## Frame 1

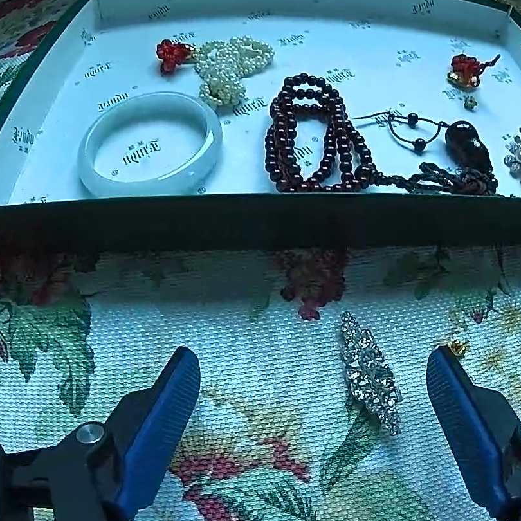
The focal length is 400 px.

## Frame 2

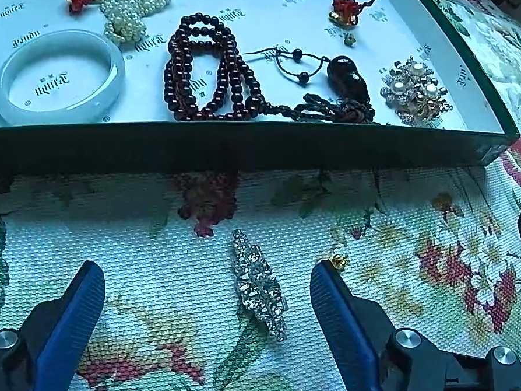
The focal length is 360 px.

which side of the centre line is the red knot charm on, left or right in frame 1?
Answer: right
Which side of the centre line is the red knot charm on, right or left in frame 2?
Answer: right
